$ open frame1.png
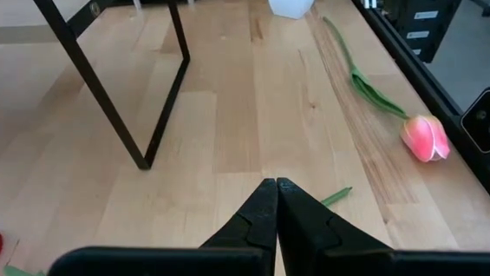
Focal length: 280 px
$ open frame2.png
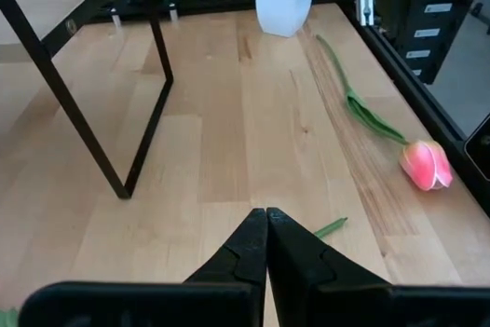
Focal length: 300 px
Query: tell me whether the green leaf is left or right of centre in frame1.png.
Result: right
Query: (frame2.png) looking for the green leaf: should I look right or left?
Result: right
